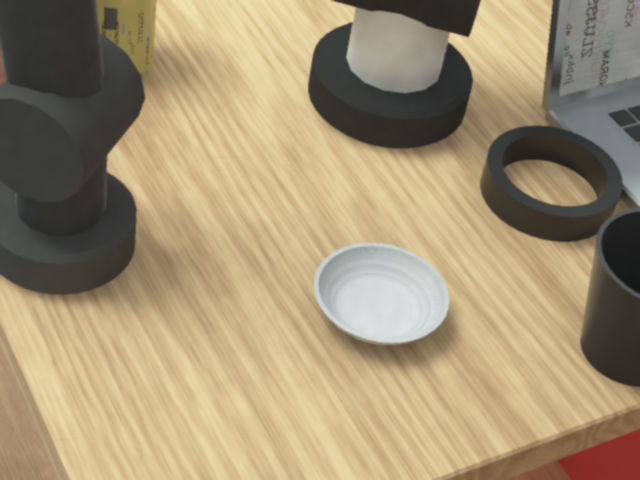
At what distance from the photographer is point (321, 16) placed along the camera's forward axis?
1058 millimetres

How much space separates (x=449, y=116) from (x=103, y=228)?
281 millimetres

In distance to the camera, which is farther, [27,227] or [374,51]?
[374,51]

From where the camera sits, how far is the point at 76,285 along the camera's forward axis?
79.5 cm

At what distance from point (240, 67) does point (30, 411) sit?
34.4 cm

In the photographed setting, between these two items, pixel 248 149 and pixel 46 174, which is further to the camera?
pixel 248 149

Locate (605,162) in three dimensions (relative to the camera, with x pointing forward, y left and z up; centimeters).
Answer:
(93.1, -20.5, 5.6)

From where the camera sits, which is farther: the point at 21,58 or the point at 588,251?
the point at 588,251

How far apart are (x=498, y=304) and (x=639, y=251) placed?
96 mm

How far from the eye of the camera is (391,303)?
83.0 centimetres

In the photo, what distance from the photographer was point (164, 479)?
2.349 ft

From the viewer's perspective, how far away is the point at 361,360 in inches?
31.40

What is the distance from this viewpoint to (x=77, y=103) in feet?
2.37

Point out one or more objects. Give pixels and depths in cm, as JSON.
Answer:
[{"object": "bowl", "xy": [381, 293], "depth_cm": 83.5}]

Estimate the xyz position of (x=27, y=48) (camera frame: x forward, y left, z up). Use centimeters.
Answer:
(69.8, 15.7, 10.3)

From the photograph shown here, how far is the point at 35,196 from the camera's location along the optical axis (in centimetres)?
75.3

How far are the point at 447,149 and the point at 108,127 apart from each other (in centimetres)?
30.3

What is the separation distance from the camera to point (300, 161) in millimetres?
924
